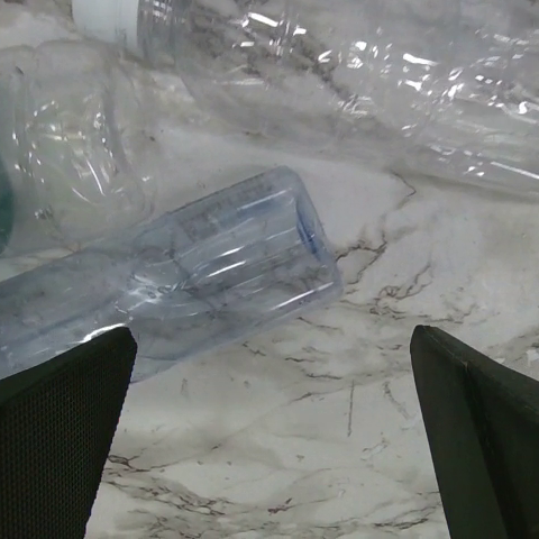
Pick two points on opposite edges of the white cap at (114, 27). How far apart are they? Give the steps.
Physical size ≈ 1.9 cm
Endpoints: (78, 27), (137, 27)
Size in pixels = 137 - 78 = 59 px
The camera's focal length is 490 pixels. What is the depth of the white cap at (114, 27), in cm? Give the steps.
Distance = focal length · physical size / size in pixels = 490 · 1.9 / 59 = 15.8 cm
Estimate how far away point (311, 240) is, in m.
0.219
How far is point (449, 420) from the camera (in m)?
0.117
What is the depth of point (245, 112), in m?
0.201
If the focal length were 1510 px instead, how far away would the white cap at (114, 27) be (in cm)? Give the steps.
Distance = focal length · physical size / size in pixels = 1510 · 1.9 / 59 = 48.6 cm
